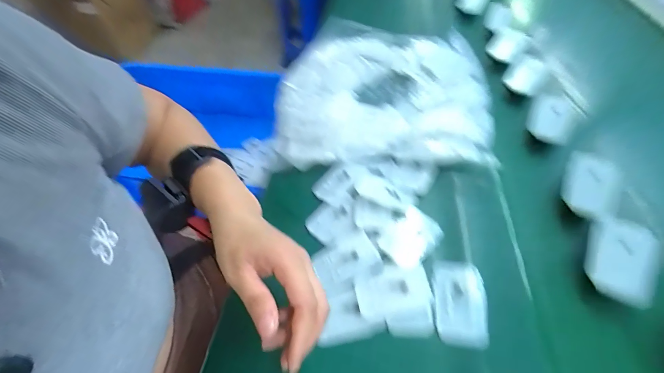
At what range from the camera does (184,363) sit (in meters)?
0.369

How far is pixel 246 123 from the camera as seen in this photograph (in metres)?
0.857

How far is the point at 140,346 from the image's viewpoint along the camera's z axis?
8.27 inches

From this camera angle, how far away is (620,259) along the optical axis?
0.282 metres

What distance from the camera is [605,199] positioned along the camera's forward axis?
0.309 metres

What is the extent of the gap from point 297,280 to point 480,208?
0.269 metres

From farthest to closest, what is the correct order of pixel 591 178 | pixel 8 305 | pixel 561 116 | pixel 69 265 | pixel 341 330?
pixel 561 116 → pixel 591 178 → pixel 341 330 → pixel 69 265 → pixel 8 305

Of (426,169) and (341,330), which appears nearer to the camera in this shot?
(341,330)

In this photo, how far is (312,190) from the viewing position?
395mm

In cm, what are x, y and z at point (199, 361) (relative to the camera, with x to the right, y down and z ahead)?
(-16.0, 21.1, 37.0)

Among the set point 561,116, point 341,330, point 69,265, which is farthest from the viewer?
point 561,116

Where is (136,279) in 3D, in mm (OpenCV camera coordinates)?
(-139, 66, 219)

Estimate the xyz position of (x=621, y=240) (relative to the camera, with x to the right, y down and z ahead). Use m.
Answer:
(0.268, 0.050, 0.284)

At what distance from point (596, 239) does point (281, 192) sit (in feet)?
1.127

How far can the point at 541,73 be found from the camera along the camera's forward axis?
44.9 centimetres

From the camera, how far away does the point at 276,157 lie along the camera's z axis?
0.433 metres

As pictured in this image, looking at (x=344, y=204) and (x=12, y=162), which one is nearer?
(x=12, y=162)

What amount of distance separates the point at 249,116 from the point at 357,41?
0.421m

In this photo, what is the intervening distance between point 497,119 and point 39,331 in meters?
0.557

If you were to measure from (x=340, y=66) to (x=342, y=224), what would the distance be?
291 mm

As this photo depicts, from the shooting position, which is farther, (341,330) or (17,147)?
(341,330)

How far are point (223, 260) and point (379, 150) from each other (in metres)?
0.255

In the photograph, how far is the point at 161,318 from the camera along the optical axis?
227 millimetres
